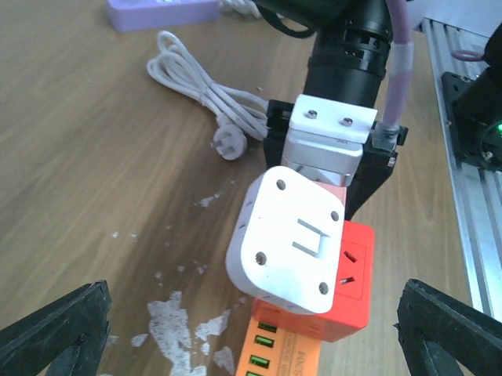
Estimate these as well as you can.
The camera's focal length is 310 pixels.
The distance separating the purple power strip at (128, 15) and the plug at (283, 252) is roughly 41cm.
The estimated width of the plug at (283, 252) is 5cm.
